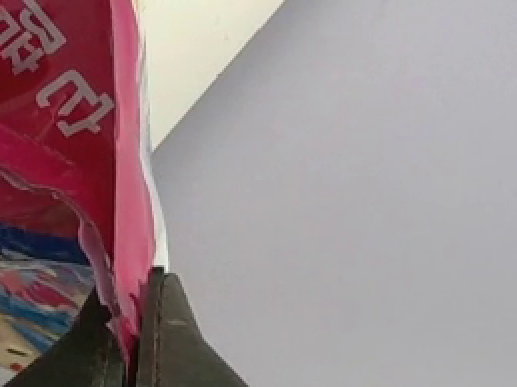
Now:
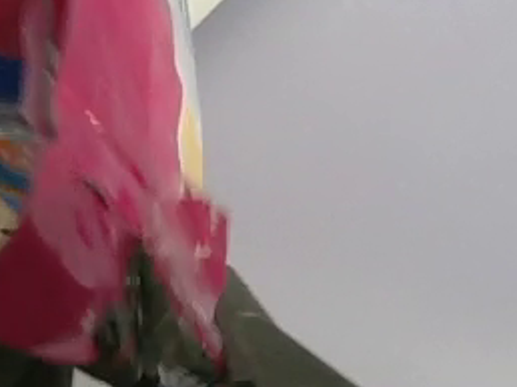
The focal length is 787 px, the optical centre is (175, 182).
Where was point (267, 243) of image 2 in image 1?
[275, 311]
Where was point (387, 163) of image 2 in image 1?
[383, 224]
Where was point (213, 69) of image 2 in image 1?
[209, 148]
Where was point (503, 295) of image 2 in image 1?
[509, 343]
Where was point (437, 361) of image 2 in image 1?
out of view
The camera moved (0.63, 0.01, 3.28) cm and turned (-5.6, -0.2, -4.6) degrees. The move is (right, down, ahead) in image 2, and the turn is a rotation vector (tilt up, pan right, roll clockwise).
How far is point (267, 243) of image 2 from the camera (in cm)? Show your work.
Same point in image 1: (275, 311)
Lens distortion: small
With the camera's turn undone = (275, 311) rotated by (5.6, 0.2, 4.6) degrees = (269, 241)
Parallax in x = 269 − 267 = 2 px, too small to triangulate
Depth by eye ≈ 80.0 cm
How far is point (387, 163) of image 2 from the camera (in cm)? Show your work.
Same point in image 1: (383, 224)
Lens distortion: small
With the camera's turn undone = (383, 224) rotated by (5.6, 0.2, 4.6) degrees = (385, 164)
Parallax in x = 385 − 387 = -2 px, too small to triangulate
Depth by eye ≈ 77.7 cm
